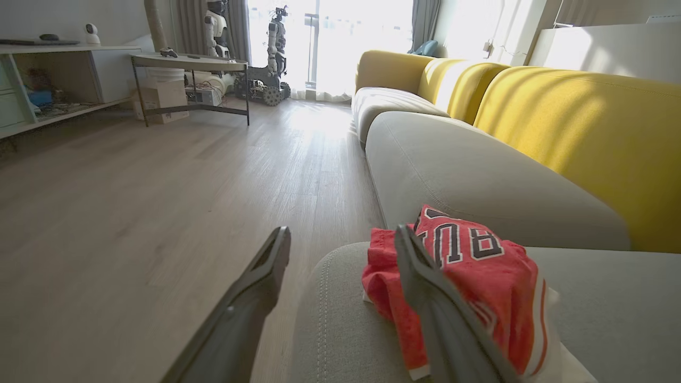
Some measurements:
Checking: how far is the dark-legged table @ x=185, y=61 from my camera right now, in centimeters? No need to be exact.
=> 183 centimeters
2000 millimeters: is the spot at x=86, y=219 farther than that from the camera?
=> no
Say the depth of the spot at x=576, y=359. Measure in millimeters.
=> 275 millimeters
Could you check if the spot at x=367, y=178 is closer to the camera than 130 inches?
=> yes
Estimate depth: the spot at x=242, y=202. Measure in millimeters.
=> 1174 millimeters
